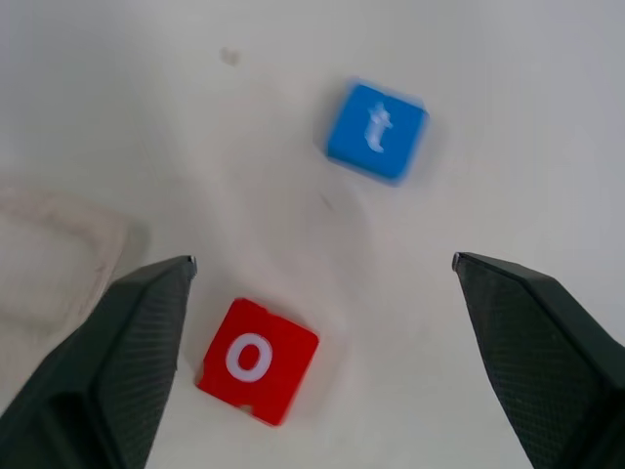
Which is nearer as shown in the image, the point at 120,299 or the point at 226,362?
the point at 120,299

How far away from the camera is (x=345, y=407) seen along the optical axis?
0.487ft

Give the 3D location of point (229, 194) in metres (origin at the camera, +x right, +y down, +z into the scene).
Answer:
(-0.034, -0.017, 0.171)

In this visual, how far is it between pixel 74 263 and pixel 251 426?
0.328ft

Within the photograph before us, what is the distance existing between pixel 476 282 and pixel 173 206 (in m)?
0.127

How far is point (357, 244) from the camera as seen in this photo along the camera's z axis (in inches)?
6.55

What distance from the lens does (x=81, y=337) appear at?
0.063m

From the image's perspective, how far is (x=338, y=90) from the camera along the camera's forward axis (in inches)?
7.24

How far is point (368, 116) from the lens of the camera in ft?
0.570

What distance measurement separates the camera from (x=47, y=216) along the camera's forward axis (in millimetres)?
166

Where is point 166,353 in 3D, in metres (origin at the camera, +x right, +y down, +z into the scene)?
(-0.030, 0.025, 0.081)

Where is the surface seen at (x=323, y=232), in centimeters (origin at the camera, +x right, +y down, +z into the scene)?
(0.7, -0.1, 16.8)

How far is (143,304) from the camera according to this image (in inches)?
2.77

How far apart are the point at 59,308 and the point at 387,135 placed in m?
0.158

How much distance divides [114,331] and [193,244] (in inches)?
4.06

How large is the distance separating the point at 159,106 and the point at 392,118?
109 millimetres

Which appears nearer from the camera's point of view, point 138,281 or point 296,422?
point 138,281

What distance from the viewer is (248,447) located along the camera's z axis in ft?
0.465

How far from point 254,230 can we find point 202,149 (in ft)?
0.150

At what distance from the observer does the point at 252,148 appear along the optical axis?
0.583 feet

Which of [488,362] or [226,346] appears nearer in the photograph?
[488,362]
